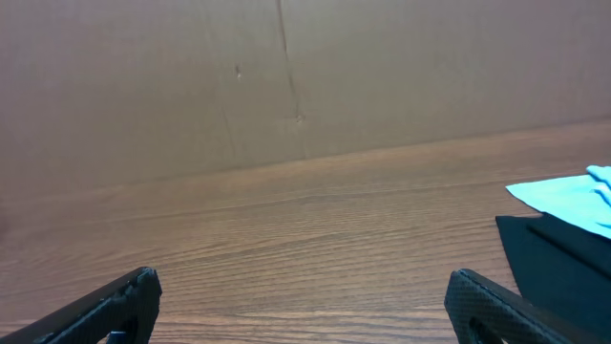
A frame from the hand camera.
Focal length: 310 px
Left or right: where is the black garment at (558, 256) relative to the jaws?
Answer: right
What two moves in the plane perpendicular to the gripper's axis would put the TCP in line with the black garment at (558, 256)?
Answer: 0.249 m to the right, 0.130 m down
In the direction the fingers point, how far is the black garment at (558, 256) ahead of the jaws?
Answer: approximately 0.168 m
